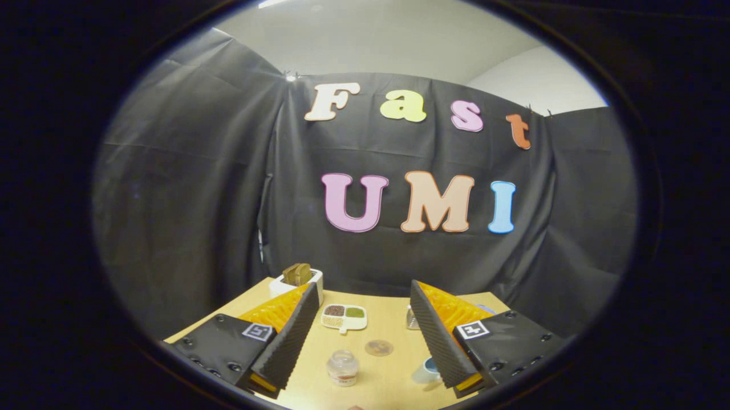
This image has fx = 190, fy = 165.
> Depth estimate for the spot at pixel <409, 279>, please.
33.7 in
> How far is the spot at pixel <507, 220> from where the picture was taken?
31.2 in
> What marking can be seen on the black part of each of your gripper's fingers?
Each one has a small square black-and-white marker on it.
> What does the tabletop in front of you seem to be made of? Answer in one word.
Wood
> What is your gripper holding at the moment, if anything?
Your gripper isn't holding anything; its two fingers are open with empty space between them.
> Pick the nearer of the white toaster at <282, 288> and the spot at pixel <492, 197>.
the white toaster at <282, 288>
